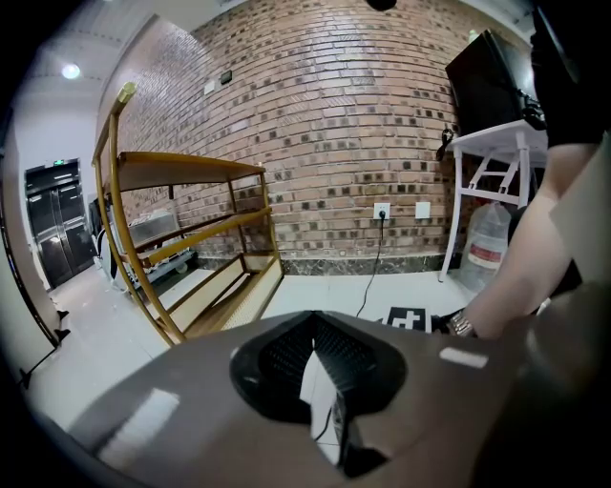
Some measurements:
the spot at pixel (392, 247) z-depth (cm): 77
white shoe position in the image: not found
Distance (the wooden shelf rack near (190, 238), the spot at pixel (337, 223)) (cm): 67
